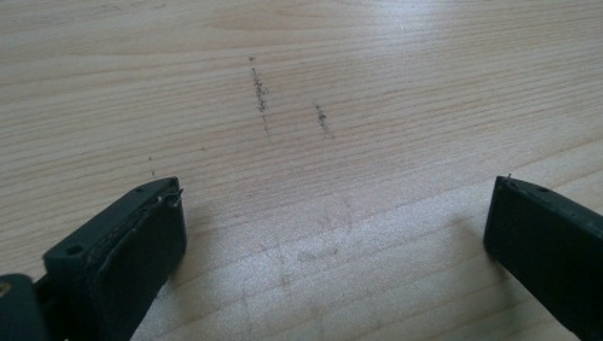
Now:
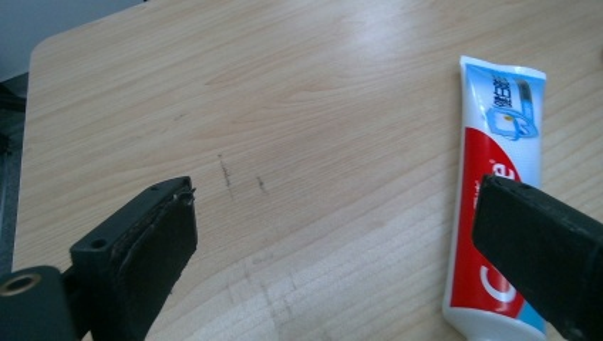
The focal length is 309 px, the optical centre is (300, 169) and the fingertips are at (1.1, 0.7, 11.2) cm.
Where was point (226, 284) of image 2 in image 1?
[243, 293]
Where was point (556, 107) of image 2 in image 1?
out of view
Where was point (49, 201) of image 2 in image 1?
out of view
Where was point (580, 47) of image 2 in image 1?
out of view
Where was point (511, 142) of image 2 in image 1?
out of view
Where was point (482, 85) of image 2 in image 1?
out of view
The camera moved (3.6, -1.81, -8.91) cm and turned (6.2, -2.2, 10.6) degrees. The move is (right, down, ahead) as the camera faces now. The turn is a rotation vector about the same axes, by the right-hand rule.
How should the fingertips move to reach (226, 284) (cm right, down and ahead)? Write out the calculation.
Match in image 1: (243, 293)
Lens distortion: small
With the camera's turn undone = (243, 293) rotated by (-6.2, 2.2, -10.6) degrees = (280, 341)
Disparity in y = 341 - 284 = 57 px
Pixels from centre = 341 - 169 = 172 px
Depth = (focal length · move down - pixels from centre · move ahead) / disparity = (309 · (-1.81) - 172 · (-8.91)) / 57 = (-559.29 - (-1532.52)) / 57 = 973.23 / 57 = 17.1 cm
Right of the camera = (x - centre x) · depth / focal length = (226 - 300) · 17.1 / 309 = -4.1 cm
Down from the camera = (y - centre y) · depth / focal length = (284 - 169) · 17.1 / 309 = 6.4 cm
Offset = (right, down, depth) - fingertips = (-4.1, 6.4, 17.1) - (1.1, 0.7, 11.2) = (-5.2, 5.7, 5.9) cm
Between the fingers? no
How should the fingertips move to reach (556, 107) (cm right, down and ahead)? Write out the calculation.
Match in image 1: out of view, so can't triangulate
Depth ≈ 20.7 cm
Right of the camera ≈ 17.4 cm
Down from the camera ≈ -4.3 cm
Offset = (right, down, depth) - fingertips = (17.4, -4.3, 20.7) - (1.1, 0.7, 11.2) = (16.3, -5.0, 9.5) cm
Between the fingers? no
